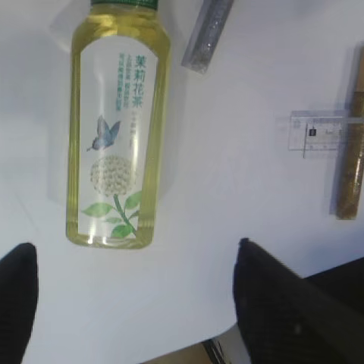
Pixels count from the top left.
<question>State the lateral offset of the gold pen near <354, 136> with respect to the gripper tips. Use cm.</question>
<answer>16 cm right</answer>
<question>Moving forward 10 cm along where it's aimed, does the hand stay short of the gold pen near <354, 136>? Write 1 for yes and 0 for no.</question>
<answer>1</answer>
